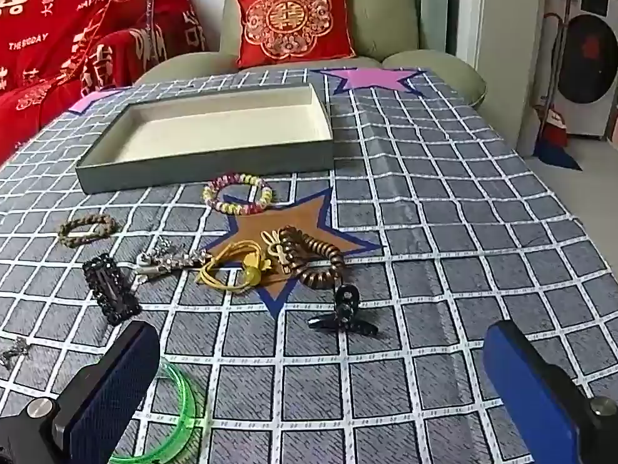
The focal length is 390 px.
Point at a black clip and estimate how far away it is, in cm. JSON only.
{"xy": [346, 320], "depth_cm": 23.9}
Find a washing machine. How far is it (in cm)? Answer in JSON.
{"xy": [599, 12], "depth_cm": 135.4}
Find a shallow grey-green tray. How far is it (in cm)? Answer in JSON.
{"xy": [262, 131], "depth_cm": 49.3}
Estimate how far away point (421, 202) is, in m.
0.360
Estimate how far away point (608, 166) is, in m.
1.628
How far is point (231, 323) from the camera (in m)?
0.249
